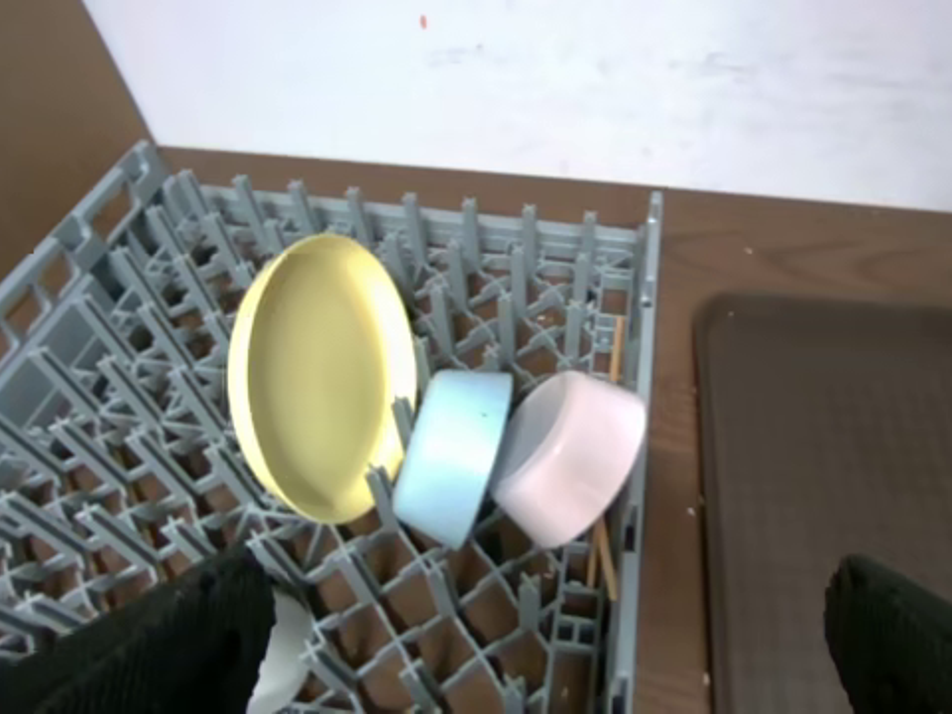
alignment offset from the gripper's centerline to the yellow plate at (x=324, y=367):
left 5.8 inches, down 4.8 inches
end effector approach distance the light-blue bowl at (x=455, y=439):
9.4 inches
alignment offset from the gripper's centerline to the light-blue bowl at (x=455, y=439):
left 2.0 inches, down 5.2 inches
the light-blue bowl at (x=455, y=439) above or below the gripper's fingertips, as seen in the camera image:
above
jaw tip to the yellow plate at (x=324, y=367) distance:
14.4 inches
